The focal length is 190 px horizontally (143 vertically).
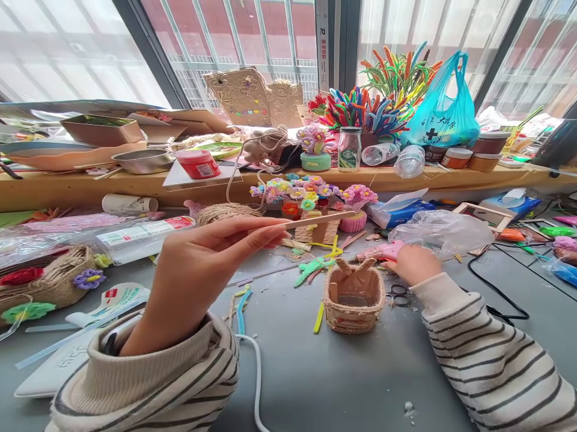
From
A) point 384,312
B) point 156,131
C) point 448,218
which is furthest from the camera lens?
point 156,131

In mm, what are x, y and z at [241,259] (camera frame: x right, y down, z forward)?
(-32, 42, 154)

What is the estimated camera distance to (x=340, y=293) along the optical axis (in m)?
0.30

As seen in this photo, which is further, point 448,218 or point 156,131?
point 156,131

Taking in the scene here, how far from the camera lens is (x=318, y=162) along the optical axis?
0.43 metres

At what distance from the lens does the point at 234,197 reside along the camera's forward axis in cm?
51.7

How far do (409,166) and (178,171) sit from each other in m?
0.50

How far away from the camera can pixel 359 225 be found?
0.42 m

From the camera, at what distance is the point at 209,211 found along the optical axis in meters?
0.39

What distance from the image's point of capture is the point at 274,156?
0.48m

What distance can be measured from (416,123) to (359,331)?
0.66m

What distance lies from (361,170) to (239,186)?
0.29m

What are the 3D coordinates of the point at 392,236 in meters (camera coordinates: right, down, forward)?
(0.206, 0.057, 0.345)

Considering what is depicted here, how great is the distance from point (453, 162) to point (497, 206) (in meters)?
0.19

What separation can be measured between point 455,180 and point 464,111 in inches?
8.98

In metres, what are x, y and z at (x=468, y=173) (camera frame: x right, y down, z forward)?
(0.459, -0.148, 0.387)

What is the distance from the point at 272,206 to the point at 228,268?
0.41m

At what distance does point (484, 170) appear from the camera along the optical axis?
37.4 cm

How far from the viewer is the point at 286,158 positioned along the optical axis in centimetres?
48.5

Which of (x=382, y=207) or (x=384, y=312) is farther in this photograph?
(x=382, y=207)

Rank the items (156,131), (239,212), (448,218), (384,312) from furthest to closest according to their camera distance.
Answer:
(156,131), (239,212), (384,312), (448,218)

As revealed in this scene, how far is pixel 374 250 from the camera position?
13.38 inches
